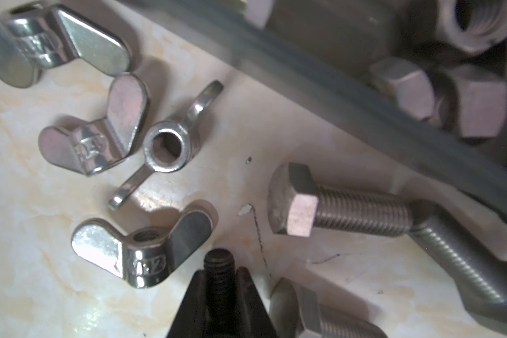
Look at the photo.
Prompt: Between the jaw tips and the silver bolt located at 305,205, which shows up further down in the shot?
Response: the jaw tips

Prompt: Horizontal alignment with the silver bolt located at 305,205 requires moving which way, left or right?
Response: right

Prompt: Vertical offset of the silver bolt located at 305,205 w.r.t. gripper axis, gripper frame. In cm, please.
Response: up: 4

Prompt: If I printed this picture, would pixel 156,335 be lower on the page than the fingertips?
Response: yes

